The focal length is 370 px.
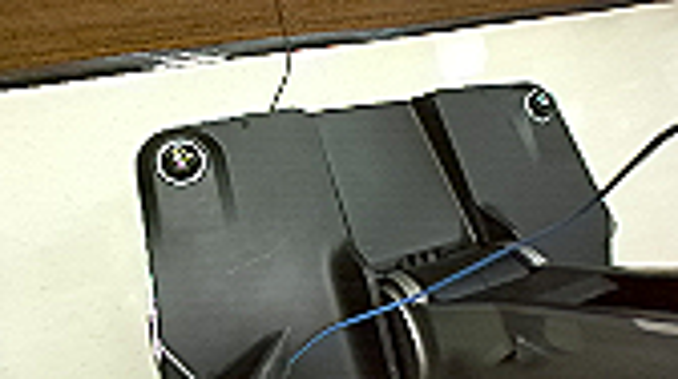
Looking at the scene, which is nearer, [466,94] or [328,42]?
[466,94]

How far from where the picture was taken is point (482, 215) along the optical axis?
20.37 inches

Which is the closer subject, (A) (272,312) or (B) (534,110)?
(A) (272,312)

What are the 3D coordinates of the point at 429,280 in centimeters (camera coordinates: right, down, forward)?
(9.0, 9.0, 36.4)

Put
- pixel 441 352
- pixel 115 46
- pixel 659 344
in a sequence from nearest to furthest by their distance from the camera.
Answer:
1. pixel 659 344
2. pixel 441 352
3. pixel 115 46

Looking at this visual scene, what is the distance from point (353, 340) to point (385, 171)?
0.790 ft

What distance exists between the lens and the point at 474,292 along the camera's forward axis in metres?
0.342

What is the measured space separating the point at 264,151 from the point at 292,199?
0.073 meters

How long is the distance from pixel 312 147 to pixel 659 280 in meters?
0.361

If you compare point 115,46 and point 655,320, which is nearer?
point 655,320

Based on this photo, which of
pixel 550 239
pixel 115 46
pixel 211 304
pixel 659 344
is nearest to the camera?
pixel 659 344

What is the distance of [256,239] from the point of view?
431 millimetres

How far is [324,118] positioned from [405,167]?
13.9cm

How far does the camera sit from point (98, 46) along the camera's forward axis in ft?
2.327

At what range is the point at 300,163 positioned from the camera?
46.9 centimetres

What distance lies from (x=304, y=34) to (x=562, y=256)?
676 millimetres

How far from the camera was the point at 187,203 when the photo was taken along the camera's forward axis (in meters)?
0.424

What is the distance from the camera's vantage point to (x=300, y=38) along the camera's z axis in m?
0.831

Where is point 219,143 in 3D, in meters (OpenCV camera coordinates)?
(-0.147, -0.058, 0.455)

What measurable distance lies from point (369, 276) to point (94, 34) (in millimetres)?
709

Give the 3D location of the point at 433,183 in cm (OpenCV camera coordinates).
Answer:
(14.1, -0.9, 54.2)

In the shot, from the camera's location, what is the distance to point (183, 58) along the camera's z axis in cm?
75.9

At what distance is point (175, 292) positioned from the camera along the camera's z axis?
0.400m
